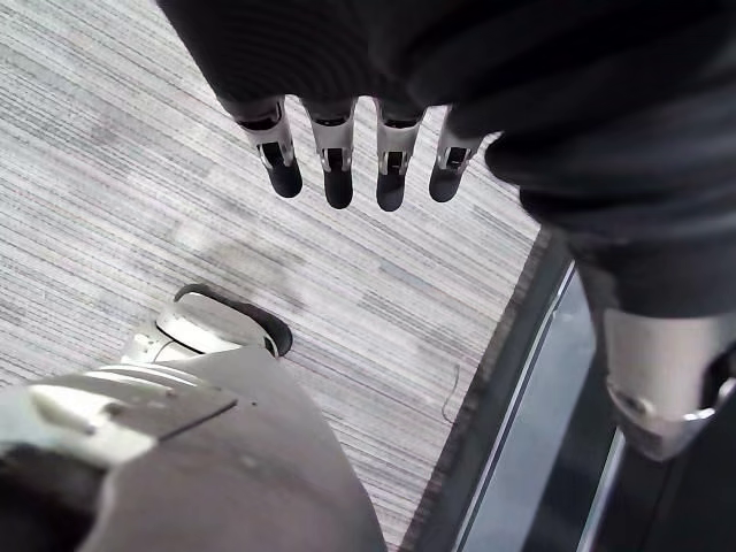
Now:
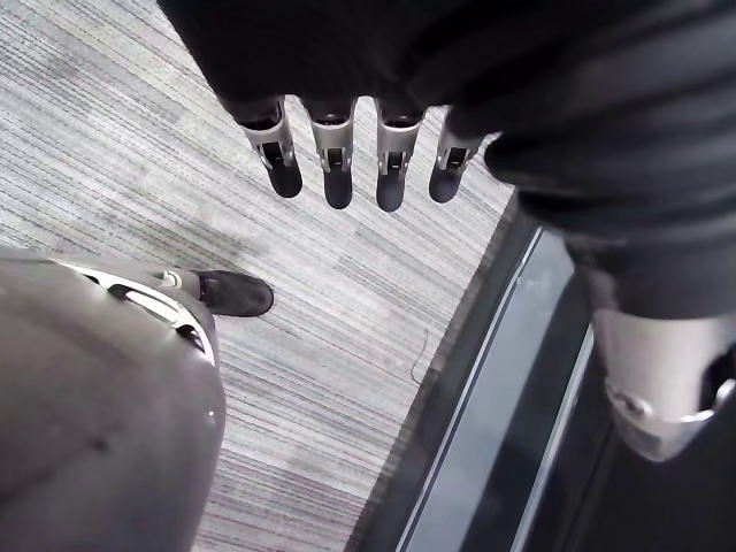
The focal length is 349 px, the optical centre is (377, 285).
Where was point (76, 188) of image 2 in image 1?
[117, 243]
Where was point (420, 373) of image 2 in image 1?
[452, 411]
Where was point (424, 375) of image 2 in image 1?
[457, 414]
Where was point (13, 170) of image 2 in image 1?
[62, 230]
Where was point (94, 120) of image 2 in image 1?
[133, 180]
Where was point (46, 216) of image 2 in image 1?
[91, 271]
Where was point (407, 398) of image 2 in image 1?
[439, 438]
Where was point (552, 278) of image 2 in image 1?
hidden
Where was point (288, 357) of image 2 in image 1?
[314, 397]
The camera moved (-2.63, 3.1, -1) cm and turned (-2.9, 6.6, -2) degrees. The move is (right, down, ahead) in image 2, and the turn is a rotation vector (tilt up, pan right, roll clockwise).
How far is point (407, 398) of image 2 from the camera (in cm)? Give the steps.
Same point in image 1: (439, 438)
Lens distortion: small
Corrected for the turn = (439, 438) rotated by (2.9, -6.6, 2) degrees = (392, 417)
Disparity in y = 417 − 398 = 19 px
Pixels from centre = 417 − 285 = 132 px
Depth = (focal length × move down − pixels from centre × move ahead) ÷ disparity = (349 × 3.1 − 132 × (-1)) ÷ 19 = (1081.9 − (-132)) ÷ 19 = 1213.9 ÷ 19 = 63.9 cm
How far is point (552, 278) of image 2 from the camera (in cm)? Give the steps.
Same point in image 1: hidden, so can't triangulate
Estimated depth ≈ 58.3 cm
